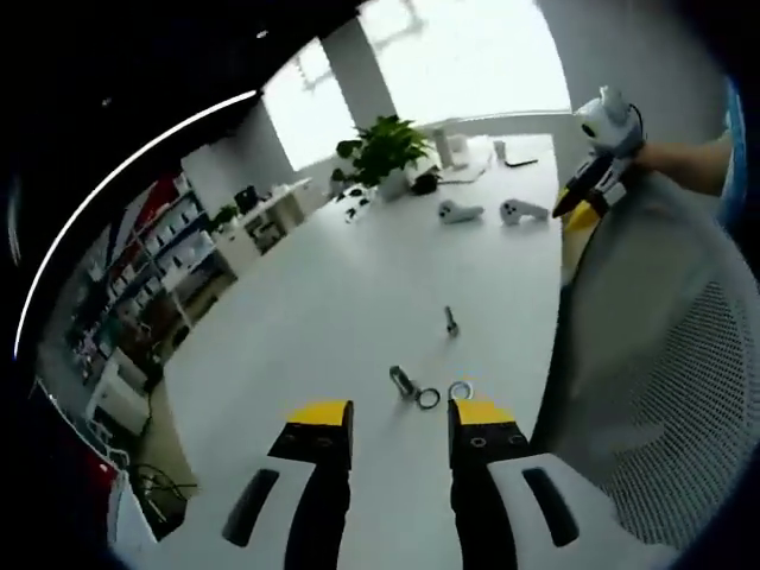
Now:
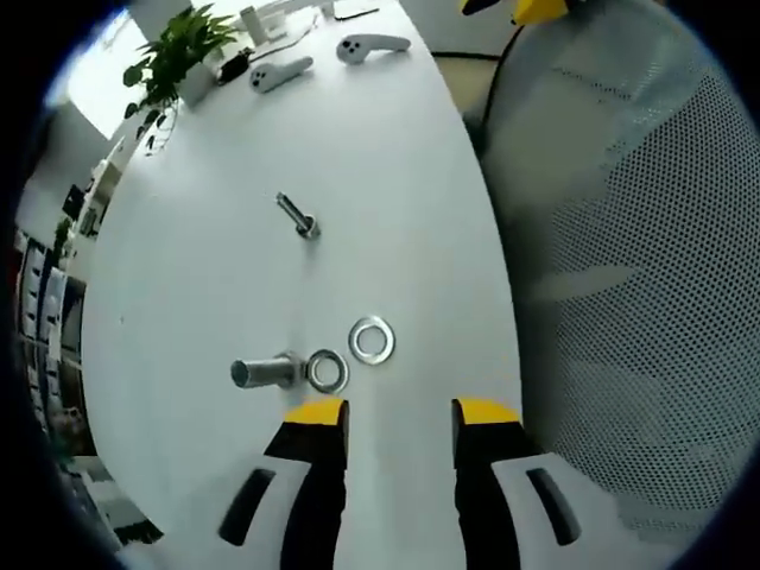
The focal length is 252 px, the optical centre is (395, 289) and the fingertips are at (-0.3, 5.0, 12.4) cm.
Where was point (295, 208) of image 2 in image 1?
[450, 315]
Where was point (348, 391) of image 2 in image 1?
[435, 412]
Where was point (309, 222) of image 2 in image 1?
[454, 325]
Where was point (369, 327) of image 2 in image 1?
[463, 386]
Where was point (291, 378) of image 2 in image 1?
[409, 393]
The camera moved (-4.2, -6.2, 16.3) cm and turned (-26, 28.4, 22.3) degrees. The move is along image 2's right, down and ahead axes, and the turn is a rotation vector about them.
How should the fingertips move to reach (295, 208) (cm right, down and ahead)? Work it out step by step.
Same point in image 1: (450, 315)
Lens distortion: too large to triangulate
Estimated depth ~ 18.0 cm
Right of the camera ~ -7.9 cm
Down from the camera ~ -6.3 cm
From the fingertips = (right, down, depth) - fingertips = (-7.9, -6.3, 18.0) - (-0.3, 5.0, 12.4) = (-7.6, -11.3, 5.6) cm
Between the fingers? no
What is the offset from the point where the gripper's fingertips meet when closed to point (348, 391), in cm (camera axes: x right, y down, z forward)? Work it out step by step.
Same point in image 1: (435, 412)
Lens distortion: too large to triangulate
Estimated depth ~ 18.2 cm
Right of the camera ~ -3.7 cm
Down from the camera ~ 7.9 cm
From the fingertips = (right, down, depth) - fingertips = (-3.7, 7.9, 18.2) - (-0.3, 5.0, 12.4) = (-3.4, 2.9, 5.8) cm
Between the fingers? no
